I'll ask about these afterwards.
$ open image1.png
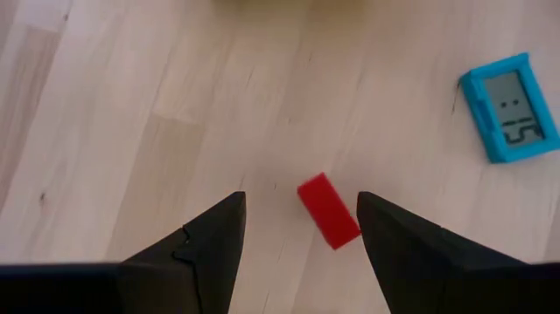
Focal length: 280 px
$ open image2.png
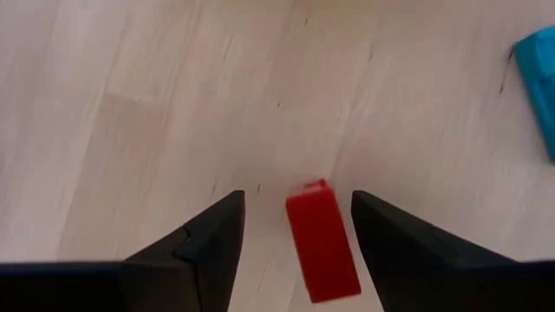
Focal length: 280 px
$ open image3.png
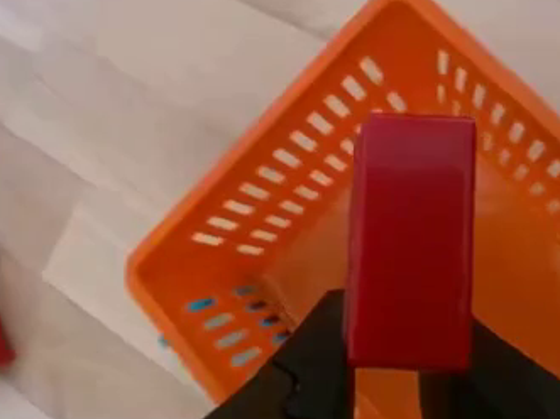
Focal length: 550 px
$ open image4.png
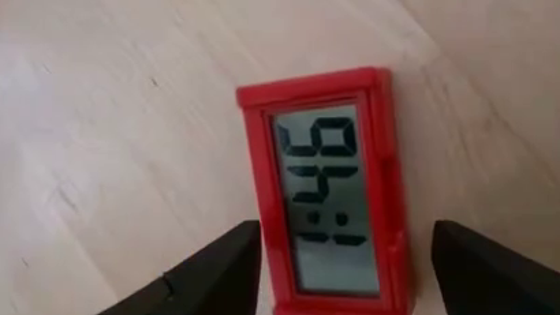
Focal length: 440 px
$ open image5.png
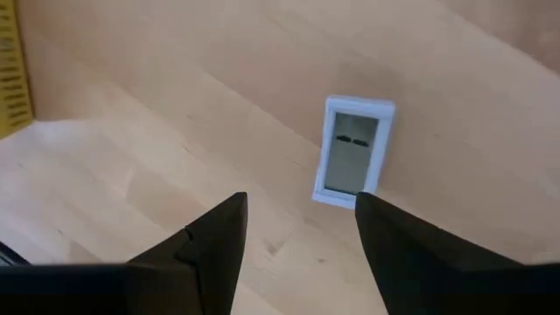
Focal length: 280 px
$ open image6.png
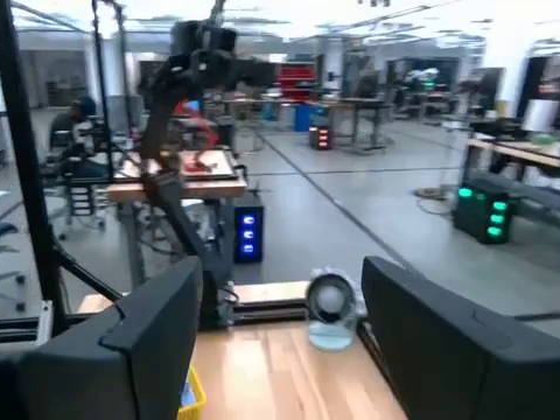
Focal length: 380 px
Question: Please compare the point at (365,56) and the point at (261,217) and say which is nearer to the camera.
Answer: the point at (261,217)

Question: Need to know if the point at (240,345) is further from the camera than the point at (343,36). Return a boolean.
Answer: false

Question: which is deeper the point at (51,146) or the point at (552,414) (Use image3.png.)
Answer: the point at (51,146)

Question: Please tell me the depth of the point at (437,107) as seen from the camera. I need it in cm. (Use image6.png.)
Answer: 585.3 cm

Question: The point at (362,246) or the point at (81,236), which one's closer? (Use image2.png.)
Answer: the point at (362,246)

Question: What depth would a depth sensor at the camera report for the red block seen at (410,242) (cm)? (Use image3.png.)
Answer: 6.8 cm

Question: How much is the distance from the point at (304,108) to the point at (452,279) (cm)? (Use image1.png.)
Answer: 15.0 cm

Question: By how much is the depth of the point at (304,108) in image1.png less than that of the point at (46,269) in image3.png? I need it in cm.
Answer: 4.3 cm

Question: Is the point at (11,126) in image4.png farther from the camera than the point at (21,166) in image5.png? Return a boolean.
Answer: false

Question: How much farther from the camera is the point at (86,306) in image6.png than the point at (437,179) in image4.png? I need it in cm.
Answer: 86.7 cm

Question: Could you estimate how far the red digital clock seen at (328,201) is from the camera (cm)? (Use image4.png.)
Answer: 10.5 cm

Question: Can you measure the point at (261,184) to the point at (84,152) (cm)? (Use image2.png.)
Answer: 10.3 cm

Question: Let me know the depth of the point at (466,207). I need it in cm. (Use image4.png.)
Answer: 9.8 cm

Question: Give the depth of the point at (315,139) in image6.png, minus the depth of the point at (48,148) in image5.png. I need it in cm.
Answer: 624.6 cm

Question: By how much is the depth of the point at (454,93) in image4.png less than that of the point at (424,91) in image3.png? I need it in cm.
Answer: 6.8 cm

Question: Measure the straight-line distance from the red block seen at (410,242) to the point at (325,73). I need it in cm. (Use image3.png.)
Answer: 8.4 cm

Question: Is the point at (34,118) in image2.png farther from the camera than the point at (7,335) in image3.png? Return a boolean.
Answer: false

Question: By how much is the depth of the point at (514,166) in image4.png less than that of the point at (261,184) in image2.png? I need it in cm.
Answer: 5.4 cm

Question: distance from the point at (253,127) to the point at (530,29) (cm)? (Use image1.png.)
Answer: 19.1 cm

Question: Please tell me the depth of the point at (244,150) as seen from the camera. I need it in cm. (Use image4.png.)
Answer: 12.2 cm

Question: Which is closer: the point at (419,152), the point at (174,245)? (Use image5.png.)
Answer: the point at (174,245)

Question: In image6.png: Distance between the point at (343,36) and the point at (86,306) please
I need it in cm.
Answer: 546.5 cm

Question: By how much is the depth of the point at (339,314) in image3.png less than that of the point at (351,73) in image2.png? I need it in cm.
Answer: 5.0 cm

